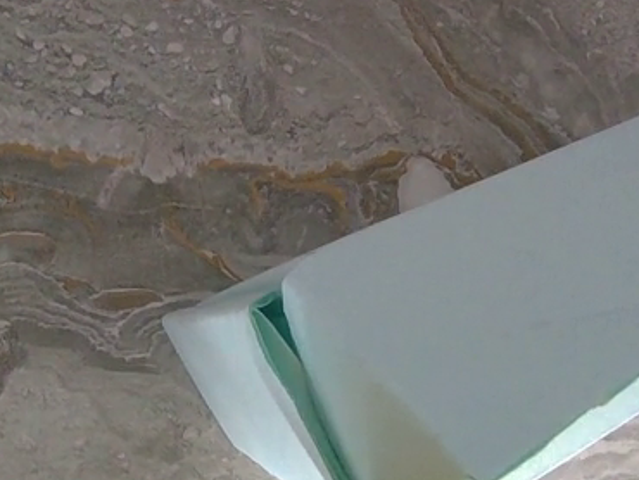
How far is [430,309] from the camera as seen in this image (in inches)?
3.10

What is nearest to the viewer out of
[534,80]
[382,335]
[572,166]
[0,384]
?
[382,335]

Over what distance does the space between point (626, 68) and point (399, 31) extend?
0.092m

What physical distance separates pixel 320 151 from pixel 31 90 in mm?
76

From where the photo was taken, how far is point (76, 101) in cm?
18.2

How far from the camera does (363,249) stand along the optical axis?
9.1cm

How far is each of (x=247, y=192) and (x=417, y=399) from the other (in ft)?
0.432

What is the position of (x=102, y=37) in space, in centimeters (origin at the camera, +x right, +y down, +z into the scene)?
(-5.6, -5.2, 18.6)

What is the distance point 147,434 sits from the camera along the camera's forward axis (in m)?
0.177

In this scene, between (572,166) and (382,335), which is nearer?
(382,335)

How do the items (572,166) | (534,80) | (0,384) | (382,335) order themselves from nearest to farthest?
(382,335)
(572,166)
(0,384)
(534,80)

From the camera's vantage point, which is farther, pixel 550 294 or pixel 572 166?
pixel 572 166

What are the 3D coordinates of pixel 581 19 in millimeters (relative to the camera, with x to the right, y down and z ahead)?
(93, -78, 240)

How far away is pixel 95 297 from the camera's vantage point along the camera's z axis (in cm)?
17.8

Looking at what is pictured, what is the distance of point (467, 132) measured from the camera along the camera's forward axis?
219 mm

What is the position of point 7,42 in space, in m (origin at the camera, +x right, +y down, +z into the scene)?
(-0.076, -0.048, 0.179)

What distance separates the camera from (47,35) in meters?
0.182

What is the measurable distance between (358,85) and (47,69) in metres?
0.085

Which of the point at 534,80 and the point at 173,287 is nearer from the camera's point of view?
the point at 173,287

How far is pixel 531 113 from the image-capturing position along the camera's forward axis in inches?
8.98

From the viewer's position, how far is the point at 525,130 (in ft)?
0.744

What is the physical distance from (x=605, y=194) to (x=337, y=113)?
0.119 m

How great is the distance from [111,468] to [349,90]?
0.125m
